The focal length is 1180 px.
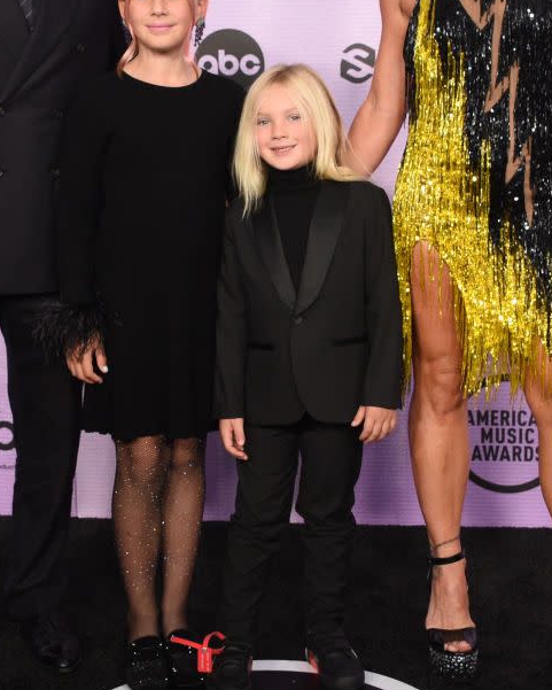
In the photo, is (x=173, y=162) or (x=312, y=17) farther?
(x=312, y=17)

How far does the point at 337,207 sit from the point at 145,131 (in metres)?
0.42

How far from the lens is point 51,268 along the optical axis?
256 cm

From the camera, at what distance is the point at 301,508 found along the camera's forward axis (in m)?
2.53

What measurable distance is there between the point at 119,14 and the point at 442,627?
1.54m

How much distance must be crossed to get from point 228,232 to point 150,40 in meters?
0.42

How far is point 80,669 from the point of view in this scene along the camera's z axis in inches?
103

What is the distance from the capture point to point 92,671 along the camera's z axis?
262 cm

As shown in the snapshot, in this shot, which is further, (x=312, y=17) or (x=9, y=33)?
(x=312, y=17)

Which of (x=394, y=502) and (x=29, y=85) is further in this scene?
(x=394, y=502)

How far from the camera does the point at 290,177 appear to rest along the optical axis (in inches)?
93.9

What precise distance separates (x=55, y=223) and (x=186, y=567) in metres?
0.79

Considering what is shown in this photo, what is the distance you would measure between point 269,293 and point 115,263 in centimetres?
32

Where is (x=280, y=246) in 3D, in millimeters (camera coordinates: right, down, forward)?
(9, -201, 2387)

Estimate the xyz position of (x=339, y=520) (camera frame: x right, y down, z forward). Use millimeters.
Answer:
(131, 366, 2492)

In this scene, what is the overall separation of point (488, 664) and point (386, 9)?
1441 mm

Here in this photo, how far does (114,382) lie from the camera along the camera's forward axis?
2423mm

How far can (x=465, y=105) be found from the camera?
92.1 inches

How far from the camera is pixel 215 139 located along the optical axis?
2.39 meters

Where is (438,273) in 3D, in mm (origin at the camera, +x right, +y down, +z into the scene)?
(333, -146, 2421)

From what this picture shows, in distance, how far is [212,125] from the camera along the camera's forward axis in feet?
7.84
